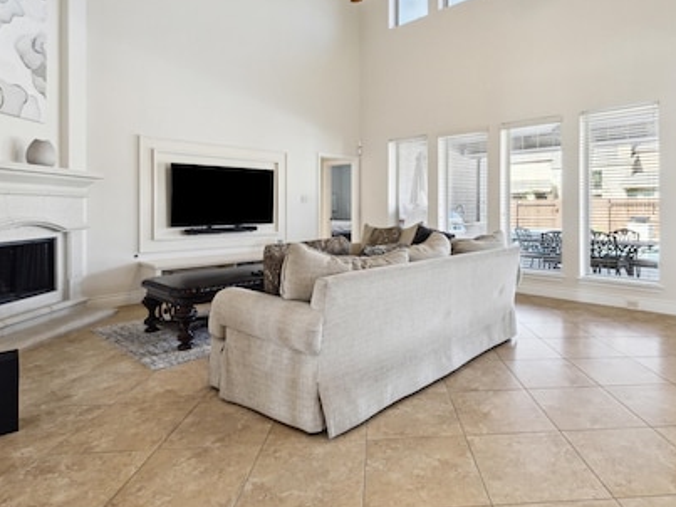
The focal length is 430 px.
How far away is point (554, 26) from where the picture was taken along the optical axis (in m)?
4.75

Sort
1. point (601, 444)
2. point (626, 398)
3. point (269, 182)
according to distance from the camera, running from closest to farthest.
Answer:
point (601, 444)
point (626, 398)
point (269, 182)

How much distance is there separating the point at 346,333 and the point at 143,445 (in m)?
1.12

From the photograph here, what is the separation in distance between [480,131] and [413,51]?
1.88 metres

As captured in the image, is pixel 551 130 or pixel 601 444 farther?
pixel 551 130

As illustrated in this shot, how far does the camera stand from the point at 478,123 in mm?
5750

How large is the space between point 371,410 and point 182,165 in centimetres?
449

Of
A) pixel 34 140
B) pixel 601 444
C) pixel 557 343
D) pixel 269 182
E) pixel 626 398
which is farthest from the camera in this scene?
pixel 269 182

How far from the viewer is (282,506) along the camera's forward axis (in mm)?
1863

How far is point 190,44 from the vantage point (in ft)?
19.1

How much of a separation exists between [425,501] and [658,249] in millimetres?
4098

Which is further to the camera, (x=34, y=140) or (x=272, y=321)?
(x=34, y=140)

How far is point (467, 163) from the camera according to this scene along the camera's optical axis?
613 centimetres

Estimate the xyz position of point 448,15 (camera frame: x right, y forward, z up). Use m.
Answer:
(1.67, 5.95, 3.57)

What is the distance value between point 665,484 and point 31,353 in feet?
14.3

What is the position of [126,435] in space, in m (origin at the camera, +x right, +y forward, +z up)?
(-1.04, 2.54, -0.91)

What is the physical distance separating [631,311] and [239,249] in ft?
16.9

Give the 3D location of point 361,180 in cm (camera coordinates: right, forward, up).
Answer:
(48, 768, 133)

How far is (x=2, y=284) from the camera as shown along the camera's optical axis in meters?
4.47

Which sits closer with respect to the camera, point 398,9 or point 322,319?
point 322,319

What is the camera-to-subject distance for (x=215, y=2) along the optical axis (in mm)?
5960

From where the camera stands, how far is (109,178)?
5.45 meters

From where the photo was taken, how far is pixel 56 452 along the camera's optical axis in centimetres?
243
